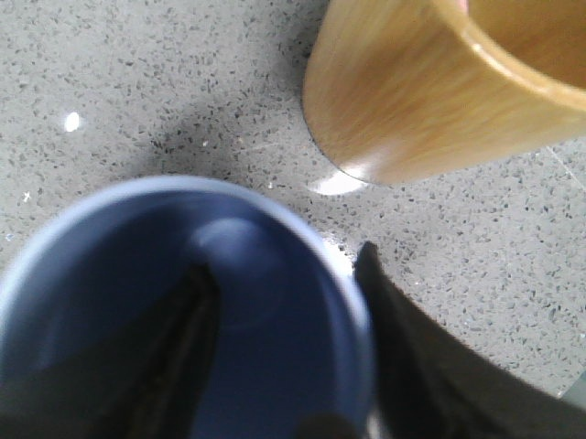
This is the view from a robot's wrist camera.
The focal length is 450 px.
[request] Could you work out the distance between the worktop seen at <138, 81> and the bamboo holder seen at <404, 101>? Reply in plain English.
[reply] The Euclidean distance from the worktop seen at <138, 81> to the bamboo holder seen at <404, 101> measures 5.3in.
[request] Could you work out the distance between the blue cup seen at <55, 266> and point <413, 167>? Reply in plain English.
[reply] The Euclidean distance from the blue cup seen at <55, 266> to point <413, 167> measures 4.2in.
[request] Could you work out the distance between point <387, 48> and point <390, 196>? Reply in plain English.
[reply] The Euclidean distance from point <387, 48> to point <390, 196> measures 4.6in.
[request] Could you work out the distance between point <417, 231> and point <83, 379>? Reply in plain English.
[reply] The Euclidean distance from point <417, 231> to point <83, 379> measures 6.4in.
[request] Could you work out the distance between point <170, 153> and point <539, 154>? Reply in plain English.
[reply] The Euclidean distance from point <170, 153> to point <539, 154> measures 6.7in.
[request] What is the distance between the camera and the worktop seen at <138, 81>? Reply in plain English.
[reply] The worktop seen at <138, 81> has a depth from the camera of 7.7in.
